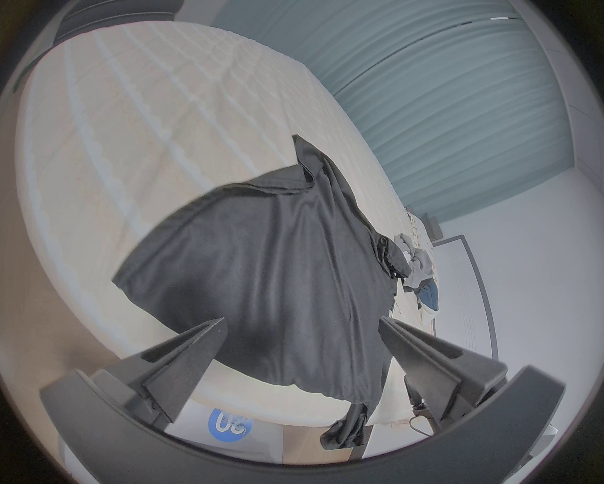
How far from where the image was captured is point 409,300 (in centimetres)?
57.6

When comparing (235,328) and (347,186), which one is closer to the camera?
(235,328)

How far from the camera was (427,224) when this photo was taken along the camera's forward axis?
4.968 ft

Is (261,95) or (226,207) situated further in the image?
(261,95)

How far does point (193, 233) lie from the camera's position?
0.13 metres

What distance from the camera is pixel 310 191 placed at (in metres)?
0.27

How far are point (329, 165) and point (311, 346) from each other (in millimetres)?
341

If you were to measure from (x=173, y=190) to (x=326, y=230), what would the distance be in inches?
8.57

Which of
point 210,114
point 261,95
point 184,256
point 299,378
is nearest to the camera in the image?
point 184,256

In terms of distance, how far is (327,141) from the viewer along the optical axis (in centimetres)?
42.0

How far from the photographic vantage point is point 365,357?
0.23 meters

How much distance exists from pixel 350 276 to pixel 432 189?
1.72 meters

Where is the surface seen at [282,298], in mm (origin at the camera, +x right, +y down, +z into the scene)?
(-20, 62, 171)

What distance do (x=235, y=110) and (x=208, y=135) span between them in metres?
0.09

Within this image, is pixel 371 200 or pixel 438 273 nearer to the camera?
pixel 371 200

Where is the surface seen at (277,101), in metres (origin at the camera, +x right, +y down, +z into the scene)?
(-0.054, -0.327, 0.308)

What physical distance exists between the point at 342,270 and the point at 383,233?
1.114 ft

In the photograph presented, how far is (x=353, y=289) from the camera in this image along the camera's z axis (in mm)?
280

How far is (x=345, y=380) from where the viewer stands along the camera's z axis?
0.631 feet

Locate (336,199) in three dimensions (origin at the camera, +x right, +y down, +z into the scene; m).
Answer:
(0.072, -0.086, 0.322)

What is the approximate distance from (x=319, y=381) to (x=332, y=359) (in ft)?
0.12

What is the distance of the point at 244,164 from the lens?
0.19 meters

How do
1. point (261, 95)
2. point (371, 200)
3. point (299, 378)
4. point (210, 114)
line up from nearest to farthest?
point (299, 378) < point (210, 114) < point (261, 95) < point (371, 200)
